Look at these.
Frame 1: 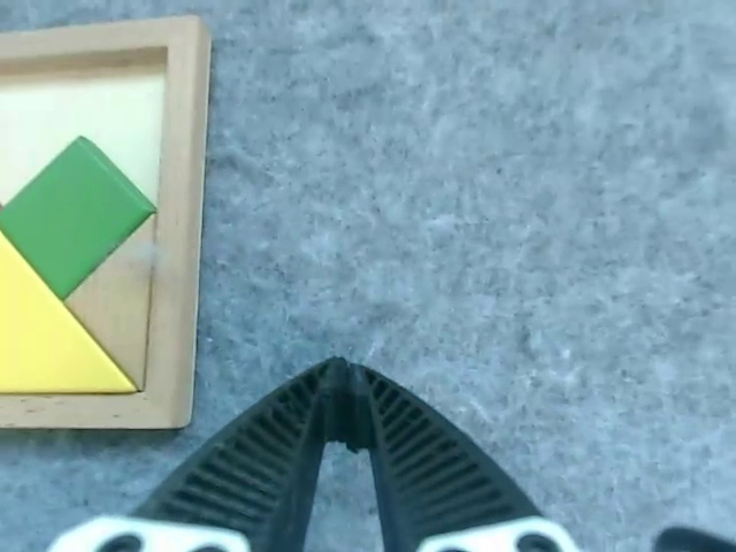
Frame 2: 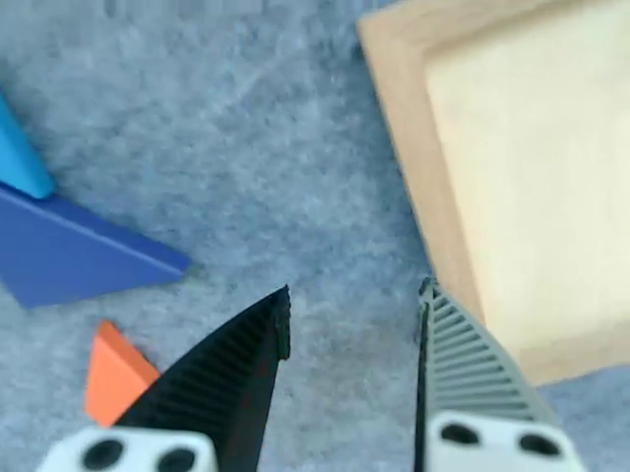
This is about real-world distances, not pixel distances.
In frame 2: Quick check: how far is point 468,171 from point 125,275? It's about 92 millimeters.
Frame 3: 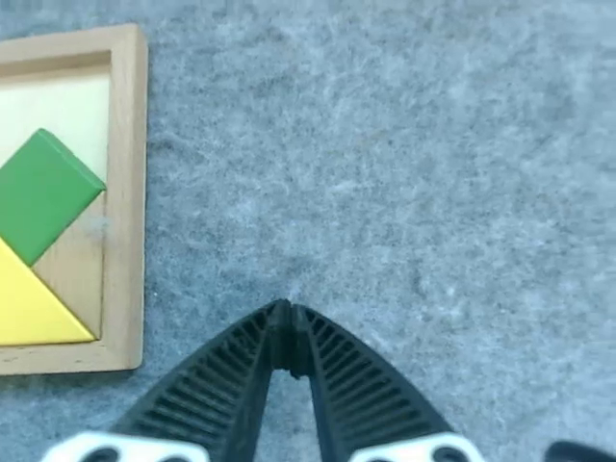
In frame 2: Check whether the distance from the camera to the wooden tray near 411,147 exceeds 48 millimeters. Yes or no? Yes.
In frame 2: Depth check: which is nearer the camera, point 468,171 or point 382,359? It's point 468,171.
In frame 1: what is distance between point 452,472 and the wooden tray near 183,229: Straight line: 98 millimeters.
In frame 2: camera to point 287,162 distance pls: The depth is 111 millimeters.
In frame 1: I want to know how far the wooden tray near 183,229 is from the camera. Close to 144 millimeters.
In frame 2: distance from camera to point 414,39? Estimated at 91 millimeters.
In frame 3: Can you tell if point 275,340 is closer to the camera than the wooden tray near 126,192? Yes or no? Yes.
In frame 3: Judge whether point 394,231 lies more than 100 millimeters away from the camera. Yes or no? Yes.
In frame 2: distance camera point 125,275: It's 116 millimeters away.
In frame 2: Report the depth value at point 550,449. Estimated at 73 millimeters.
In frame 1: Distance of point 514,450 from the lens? 132 millimeters from the camera.
